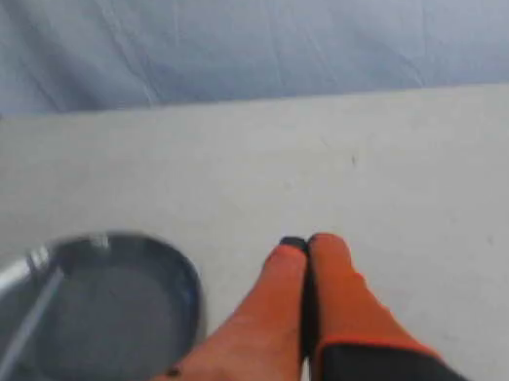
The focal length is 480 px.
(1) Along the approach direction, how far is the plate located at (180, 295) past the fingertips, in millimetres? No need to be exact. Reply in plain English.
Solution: Around 224 mm forward.
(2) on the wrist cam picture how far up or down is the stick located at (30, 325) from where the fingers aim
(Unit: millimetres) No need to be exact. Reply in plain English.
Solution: A correction of 204 mm down.
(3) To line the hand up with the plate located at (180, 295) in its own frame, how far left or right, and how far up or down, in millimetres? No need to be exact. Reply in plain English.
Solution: Move the gripper 102 mm to the left and 181 mm down.
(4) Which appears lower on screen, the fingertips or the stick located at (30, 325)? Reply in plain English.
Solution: The stick located at (30, 325) is lower in the 2D image.
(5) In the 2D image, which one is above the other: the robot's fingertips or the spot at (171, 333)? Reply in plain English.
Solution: The robot's fingertips appear above the spot at (171, 333) in the 2D image.
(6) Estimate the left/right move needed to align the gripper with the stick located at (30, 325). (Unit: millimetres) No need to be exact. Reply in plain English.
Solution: Roughly 224 mm to the left.
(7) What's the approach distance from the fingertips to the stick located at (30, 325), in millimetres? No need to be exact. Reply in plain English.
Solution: Approximately 218 mm.
